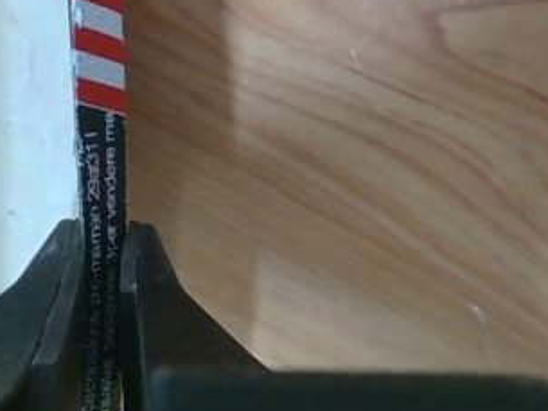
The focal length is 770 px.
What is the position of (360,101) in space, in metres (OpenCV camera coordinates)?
(0.014, -0.018, 0.133)

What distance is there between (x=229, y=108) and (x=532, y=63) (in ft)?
0.172

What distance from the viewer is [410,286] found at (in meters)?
0.141

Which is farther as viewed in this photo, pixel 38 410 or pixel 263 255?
pixel 263 255

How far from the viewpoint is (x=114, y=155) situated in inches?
4.86

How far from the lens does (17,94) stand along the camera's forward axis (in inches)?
5.94

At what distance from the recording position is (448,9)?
0.397 ft

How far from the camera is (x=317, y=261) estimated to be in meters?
0.148

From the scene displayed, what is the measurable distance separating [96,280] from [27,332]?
0.097ft

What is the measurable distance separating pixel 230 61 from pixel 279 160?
0.020 meters

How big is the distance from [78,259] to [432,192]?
5.9cm

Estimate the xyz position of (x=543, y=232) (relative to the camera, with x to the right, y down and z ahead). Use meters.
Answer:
(0.040, 0.004, 0.127)

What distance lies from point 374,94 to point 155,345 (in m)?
0.062

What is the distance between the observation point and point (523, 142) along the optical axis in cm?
12.4

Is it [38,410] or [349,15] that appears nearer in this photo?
[38,410]

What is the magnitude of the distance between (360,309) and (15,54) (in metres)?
0.083

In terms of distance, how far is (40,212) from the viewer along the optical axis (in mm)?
155

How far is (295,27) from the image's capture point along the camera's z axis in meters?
0.133

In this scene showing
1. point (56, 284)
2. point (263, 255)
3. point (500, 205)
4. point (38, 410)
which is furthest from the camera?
point (263, 255)

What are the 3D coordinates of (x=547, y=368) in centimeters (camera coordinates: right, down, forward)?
(4.3, 2.6, 13.5)

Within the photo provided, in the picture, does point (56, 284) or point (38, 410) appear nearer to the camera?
point (38, 410)

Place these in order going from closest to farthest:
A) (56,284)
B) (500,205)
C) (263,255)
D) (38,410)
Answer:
(38,410) → (56,284) → (500,205) → (263,255)

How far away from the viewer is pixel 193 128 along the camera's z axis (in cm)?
15.0
